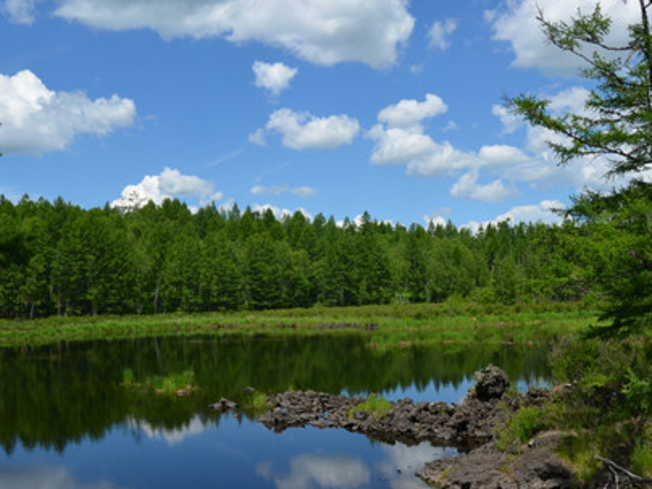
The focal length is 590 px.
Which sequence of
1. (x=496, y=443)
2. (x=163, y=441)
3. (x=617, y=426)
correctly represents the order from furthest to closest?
1. (x=163, y=441)
2. (x=496, y=443)
3. (x=617, y=426)

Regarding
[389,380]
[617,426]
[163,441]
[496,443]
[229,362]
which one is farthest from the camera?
[229,362]

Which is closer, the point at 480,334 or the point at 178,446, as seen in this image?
the point at 178,446

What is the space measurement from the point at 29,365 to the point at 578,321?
173 ft

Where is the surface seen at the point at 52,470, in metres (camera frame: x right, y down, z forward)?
(-9.76, 8.07, 21.27)

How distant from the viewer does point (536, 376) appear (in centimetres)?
3453

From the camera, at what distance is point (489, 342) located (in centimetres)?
5478

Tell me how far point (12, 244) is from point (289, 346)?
49.4 metres

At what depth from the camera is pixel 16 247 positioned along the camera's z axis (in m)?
7.45

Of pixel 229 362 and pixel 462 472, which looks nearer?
pixel 462 472

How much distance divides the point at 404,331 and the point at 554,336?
1724 cm

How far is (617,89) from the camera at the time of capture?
1861 cm

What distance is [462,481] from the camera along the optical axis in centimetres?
1790

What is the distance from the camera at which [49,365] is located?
4518 cm

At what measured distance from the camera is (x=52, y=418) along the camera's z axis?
28961 mm

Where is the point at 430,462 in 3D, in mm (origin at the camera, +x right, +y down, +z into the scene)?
(3548, 7412, 20142)

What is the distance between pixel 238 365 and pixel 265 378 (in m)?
6.17

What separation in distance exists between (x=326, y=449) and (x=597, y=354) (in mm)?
11302

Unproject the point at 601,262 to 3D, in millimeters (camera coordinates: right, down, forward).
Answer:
(7980, 515, 17022)

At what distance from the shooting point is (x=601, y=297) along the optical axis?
1822 centimetres

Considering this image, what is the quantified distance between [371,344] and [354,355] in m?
7.15

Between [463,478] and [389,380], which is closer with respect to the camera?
[463,478]

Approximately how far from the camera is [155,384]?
116ft
